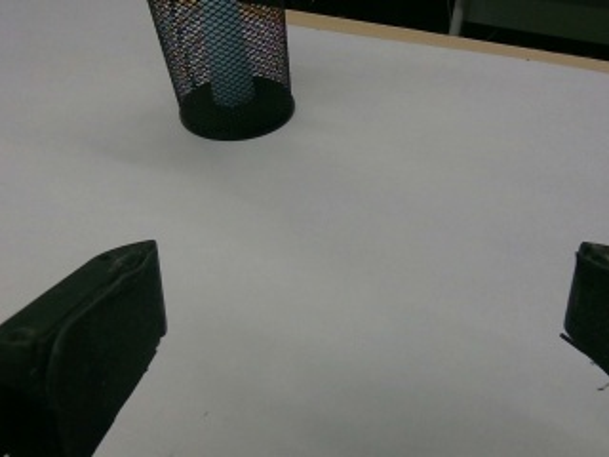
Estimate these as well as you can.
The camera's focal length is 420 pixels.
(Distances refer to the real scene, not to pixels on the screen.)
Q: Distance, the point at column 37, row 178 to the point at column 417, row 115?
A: about 25.2 centimeters
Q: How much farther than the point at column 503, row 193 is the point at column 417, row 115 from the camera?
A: about 6.2 centimeters
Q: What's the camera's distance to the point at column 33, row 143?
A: about 28.5 centimeters
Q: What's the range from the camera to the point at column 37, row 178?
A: about 25.8 centimeters
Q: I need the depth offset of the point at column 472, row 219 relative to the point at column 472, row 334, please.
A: about 4.7 centimeters
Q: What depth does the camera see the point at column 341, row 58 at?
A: about 36.7 centimeters
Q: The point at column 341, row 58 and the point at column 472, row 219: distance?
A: about 21.7 centimeters
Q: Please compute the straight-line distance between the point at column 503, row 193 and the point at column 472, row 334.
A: about 9.9 centimeters
